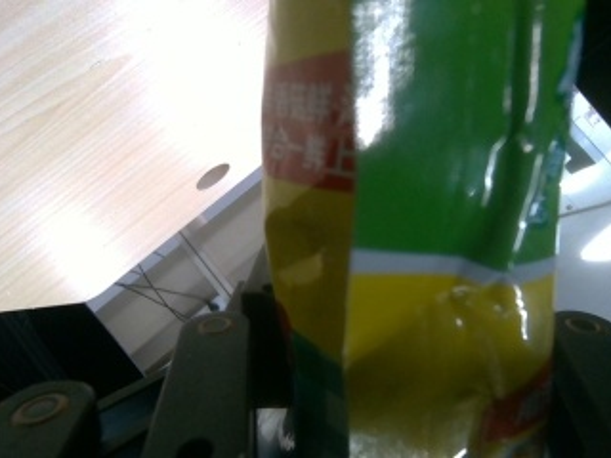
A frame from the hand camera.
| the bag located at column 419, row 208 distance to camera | 5.2 cm. |
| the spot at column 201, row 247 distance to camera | 281.7 cm. |
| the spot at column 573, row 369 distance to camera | 6.0 cm. |
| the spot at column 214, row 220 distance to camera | 283.1 cm. |
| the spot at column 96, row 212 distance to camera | 48.6 cm. |
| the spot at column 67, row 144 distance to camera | 34.4 cm. |
